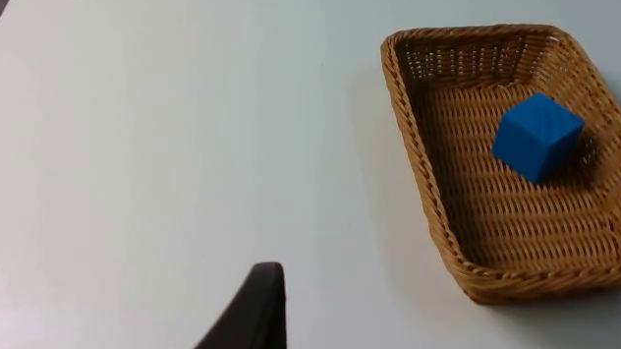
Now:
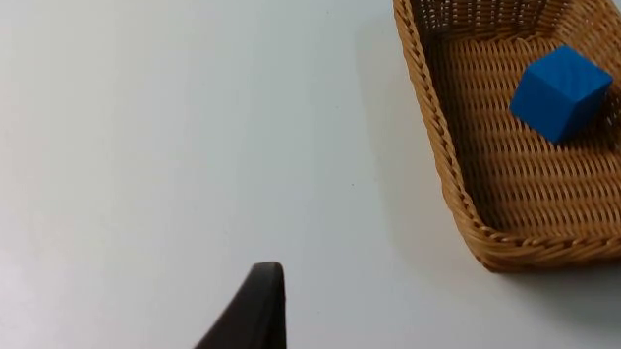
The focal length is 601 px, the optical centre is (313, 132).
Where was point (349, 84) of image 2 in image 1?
[343, 131]
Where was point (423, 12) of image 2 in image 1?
[410, 64]
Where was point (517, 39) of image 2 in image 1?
[498, 86]
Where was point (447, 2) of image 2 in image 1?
[431, 54]
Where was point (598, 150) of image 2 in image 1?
[575, 188]
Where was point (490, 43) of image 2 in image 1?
[473, 91]
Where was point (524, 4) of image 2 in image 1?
[502, 54]
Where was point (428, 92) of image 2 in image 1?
[415, 139]
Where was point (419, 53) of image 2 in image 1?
[405, 103]
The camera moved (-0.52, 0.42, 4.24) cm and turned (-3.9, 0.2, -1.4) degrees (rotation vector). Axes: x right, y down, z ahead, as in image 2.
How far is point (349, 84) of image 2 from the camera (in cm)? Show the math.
Match in image 1: (343, 131)
Lens distortion: small
Corrected for the turn = (343, 131) rotated by (3.9, -0.2, 1.4) degrees = (341, 91)
Shift in x = 341 - 349 = -8 px, too small to triangulate
Depth ≈ 56.4 cm
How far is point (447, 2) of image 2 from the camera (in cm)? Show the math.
Match in image 1: (431, 54)
Lens distortion: small
Corrected for the turn = (431, 54) rotated by (3.9, -0.2, 1.4) degrees = (433, 15)
Shift in x = 433 - 447 = -14 px
Pixels from centre = 433 - 313 = 120 px
Depth = (focal length * move right - pixels from centre * move ahead) / shift = (601 * (-0.52) - 120 * 4.24) / (-14) = (-312.52 - 508.8) / (-14) = -821.32 / (-14) = 58.7 cm
